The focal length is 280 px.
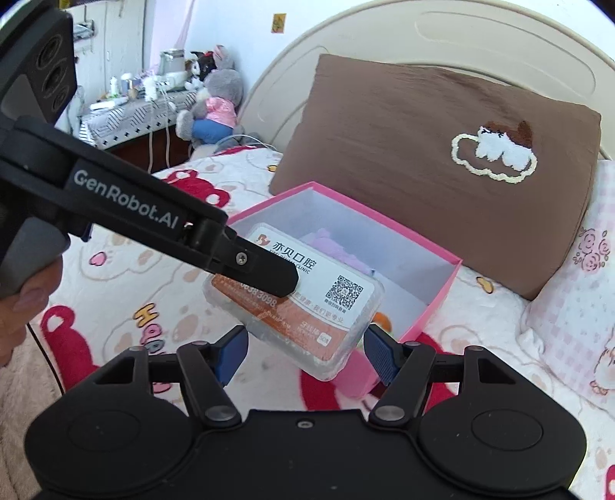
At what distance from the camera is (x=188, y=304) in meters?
0.36

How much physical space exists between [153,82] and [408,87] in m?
0.93

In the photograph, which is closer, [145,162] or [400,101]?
[400,101]

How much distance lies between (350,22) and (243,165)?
429mm

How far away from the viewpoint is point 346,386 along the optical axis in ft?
0.87

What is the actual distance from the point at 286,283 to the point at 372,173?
0.38m

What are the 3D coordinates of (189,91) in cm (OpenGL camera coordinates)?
(-45.0, 69.3, -91.2)

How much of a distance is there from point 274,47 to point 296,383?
92.5 cm

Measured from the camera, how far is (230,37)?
0.82m

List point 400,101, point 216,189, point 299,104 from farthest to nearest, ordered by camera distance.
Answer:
point 299,104, point 216,189, point 400,101

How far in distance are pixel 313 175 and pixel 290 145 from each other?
0.308 feet

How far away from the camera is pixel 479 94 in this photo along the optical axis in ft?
1.06

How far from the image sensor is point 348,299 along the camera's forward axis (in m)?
0.11

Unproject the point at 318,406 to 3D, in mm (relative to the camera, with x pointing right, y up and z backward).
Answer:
(15, -140, -267)

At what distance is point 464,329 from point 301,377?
221mm

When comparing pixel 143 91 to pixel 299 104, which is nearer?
pixel 299 104

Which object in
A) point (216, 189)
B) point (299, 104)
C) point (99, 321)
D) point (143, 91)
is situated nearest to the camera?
point (99, 321)

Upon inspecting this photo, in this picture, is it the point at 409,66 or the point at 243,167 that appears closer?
the point at 409,66

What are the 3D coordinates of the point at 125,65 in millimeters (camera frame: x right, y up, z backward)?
(-1391, 1574, -1500)

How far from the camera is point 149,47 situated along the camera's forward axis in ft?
4.97

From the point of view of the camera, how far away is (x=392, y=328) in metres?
0.33

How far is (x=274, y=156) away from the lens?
2.250ft

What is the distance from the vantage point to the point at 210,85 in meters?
0.82
